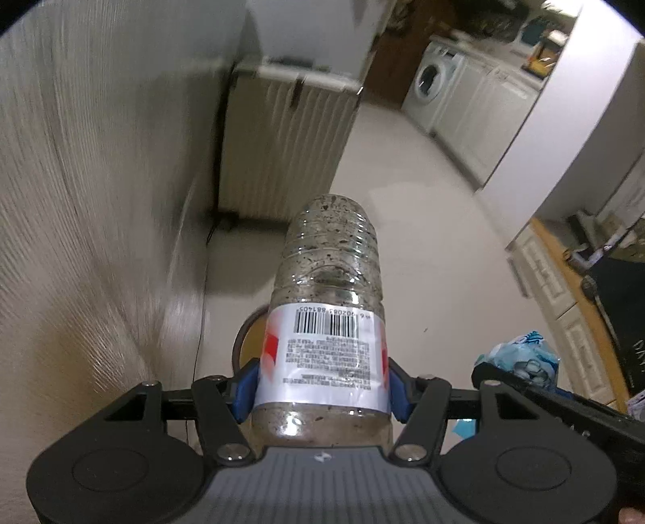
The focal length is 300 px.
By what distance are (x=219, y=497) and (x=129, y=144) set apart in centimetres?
24.2

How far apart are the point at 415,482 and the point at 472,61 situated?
2.513 metres

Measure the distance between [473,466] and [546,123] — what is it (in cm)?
178.3

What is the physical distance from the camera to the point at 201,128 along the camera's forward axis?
0.459 m

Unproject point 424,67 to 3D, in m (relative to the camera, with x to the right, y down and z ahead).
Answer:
(0.919, -2.037, 2.012)

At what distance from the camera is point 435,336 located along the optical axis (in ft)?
3.042

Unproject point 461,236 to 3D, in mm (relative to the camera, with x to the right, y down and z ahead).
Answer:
(685, -285, 1344)

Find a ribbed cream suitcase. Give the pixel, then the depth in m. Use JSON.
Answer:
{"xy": [282, 149], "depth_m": 0.757}

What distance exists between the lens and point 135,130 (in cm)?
18.1

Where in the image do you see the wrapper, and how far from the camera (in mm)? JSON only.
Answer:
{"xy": [520, 359], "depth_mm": 158}

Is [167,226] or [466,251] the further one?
[466,251]

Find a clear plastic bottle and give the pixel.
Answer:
(327, 290)

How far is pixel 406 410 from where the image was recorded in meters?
0.101

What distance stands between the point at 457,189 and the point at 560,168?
741 millimetres

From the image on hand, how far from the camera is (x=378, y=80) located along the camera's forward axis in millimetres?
2434

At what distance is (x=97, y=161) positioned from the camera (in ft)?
0.443

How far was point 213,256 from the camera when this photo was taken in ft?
2.901

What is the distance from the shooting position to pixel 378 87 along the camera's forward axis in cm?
249.8

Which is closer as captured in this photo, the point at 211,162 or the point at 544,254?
the point at 211,162

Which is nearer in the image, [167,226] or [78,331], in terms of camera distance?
[78,331]
